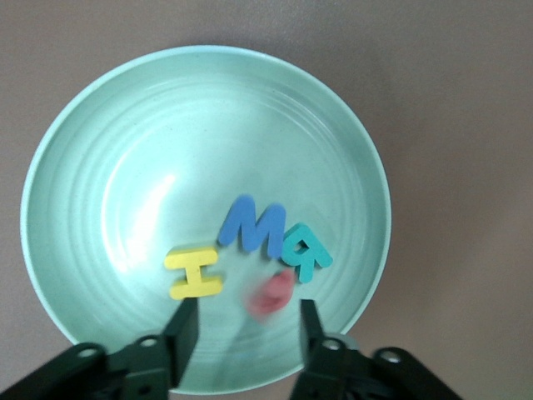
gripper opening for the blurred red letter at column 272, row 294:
2.1 cm
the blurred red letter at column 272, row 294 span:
3.7 cm
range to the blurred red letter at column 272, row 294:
20.9 cm
